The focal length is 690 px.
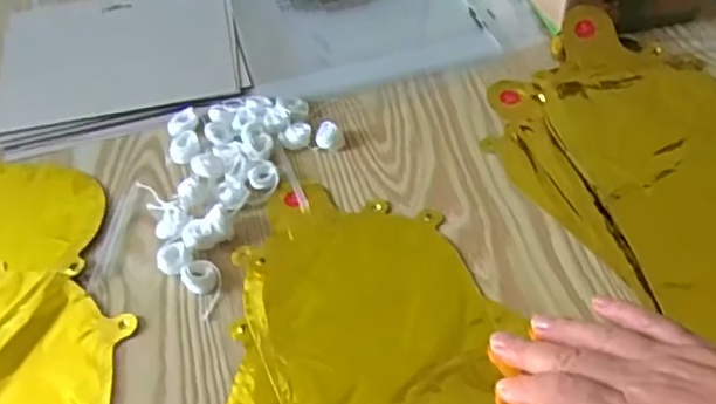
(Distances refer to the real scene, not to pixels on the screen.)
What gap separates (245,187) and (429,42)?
0.714 feet

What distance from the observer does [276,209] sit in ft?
1.53

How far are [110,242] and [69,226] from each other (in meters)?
0.04

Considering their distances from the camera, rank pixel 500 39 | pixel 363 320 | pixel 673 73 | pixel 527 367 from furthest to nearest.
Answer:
pixel 500 39 → pixel 673 73 → pixel 363 320 → pixel 527 367

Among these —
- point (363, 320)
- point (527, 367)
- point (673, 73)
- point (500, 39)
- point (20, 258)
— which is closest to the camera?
point (527, 367)

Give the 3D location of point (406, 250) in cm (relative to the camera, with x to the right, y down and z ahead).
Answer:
(3.0, 3.0, 43.1)

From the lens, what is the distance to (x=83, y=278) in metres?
0.43

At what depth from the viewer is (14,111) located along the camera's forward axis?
56.2 centimetres

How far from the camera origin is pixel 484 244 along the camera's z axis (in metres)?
0.43

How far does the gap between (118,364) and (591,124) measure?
13.90 inches

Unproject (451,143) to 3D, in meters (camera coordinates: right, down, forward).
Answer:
(0.067, -0.042, 0.502)

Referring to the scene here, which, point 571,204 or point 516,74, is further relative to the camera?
point 516,74

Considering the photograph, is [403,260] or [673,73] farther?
[673,73]

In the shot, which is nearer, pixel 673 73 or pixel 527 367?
pixel 527 367

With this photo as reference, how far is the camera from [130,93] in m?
0.57

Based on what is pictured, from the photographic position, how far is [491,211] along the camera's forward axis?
453mm

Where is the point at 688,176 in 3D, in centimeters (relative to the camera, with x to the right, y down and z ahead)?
(21.6, -1.7, 45.3)

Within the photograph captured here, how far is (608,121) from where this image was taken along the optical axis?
1.640 feet

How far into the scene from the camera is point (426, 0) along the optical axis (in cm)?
63.0

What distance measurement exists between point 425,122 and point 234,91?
155 millimetres

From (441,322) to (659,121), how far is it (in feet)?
0.75

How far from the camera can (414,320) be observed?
0.40 metres

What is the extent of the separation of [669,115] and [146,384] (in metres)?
0.39
